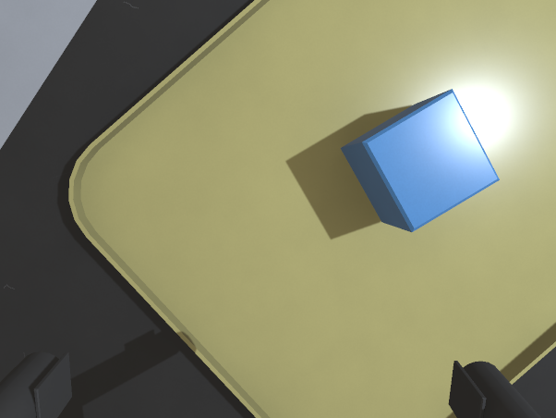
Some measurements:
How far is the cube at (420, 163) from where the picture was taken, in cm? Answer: Depth: 19cm.
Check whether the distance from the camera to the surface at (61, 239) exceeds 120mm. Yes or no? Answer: yes
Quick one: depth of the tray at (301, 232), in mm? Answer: The tray at (301, 232) sits about 232mm away.
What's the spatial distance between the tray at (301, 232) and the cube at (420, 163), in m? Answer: 0.07m or so.
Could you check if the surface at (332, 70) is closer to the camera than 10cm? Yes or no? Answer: no
